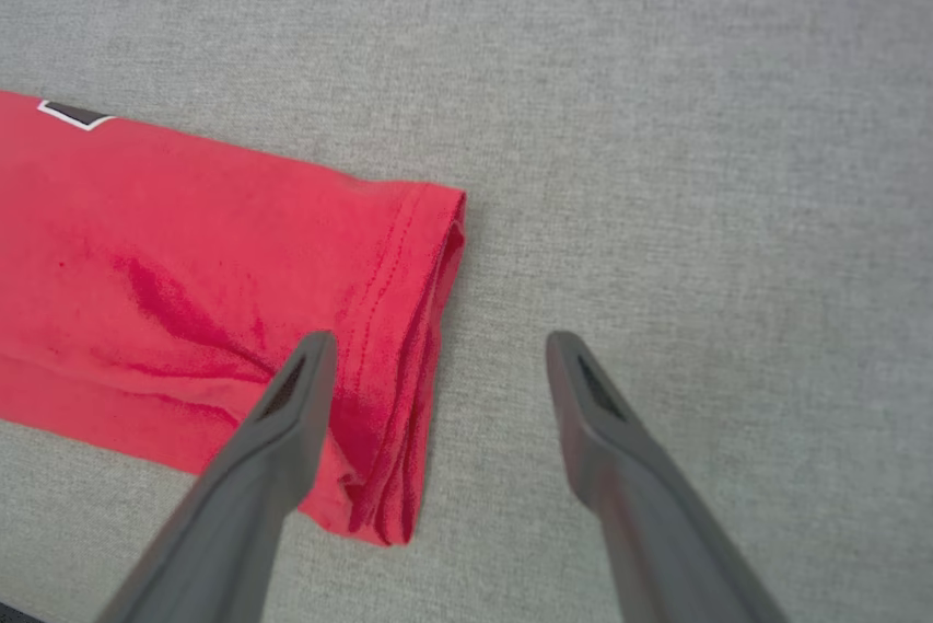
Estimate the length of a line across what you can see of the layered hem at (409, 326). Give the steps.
Real size ≈ 11.0 cm
Edges: (354, 534), (446, 188)
Apparent size = √((446 - 354)² + (534 - 188)²) = 358 px
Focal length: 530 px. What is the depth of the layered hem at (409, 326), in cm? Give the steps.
Depth = focal length · real size / apparent size = 530 · 11.0 / 358 = 16.3 cm
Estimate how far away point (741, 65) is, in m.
0.168
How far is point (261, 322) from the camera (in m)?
0.172
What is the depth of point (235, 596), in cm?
6.2
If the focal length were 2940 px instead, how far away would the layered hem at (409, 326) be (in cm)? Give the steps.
Depth = focal length · real size / apparent size = 2940 · 11.0 / 358 = 90.3 cm
